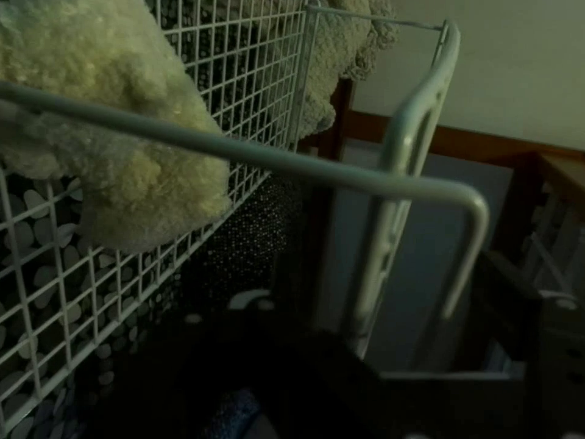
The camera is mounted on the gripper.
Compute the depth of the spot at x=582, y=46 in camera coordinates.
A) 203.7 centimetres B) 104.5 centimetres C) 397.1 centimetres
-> B
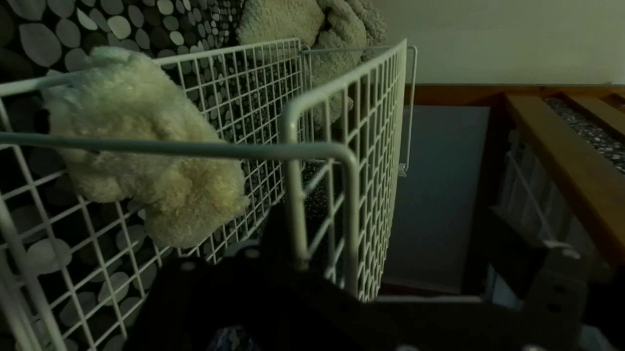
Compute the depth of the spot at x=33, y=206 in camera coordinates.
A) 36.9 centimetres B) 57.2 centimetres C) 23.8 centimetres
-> A
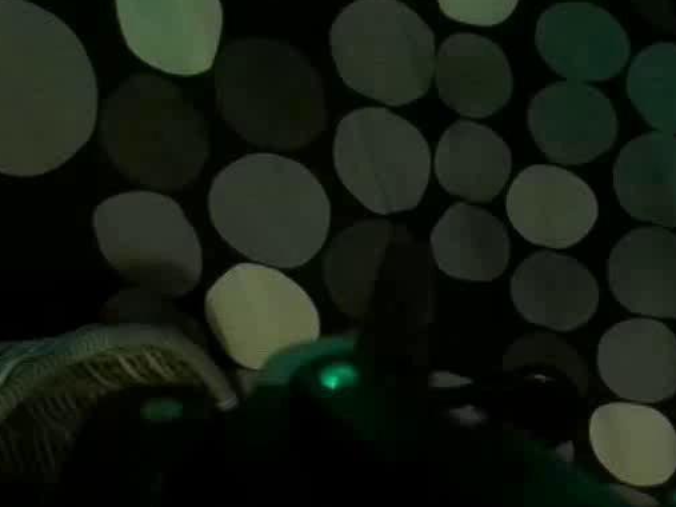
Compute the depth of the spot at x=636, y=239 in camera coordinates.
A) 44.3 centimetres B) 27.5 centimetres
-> A
